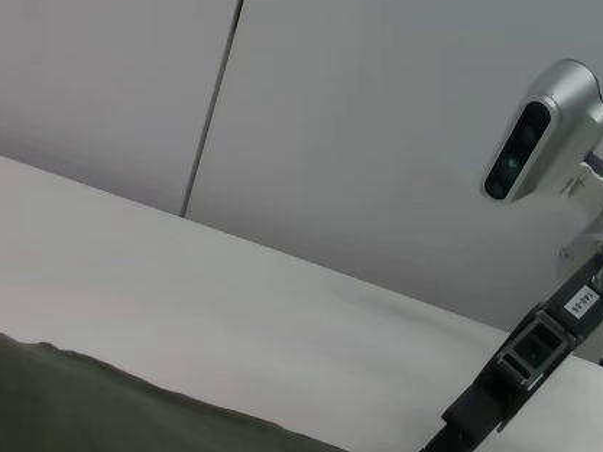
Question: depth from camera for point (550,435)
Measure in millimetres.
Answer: That's 561 millimetres.

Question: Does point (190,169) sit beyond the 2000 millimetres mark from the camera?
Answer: No

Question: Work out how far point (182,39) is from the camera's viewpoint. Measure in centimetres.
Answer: Close to 75.2 centimetres.

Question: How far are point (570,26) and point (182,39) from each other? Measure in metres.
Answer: About 0.319 metres.

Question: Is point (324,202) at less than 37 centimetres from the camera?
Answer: No

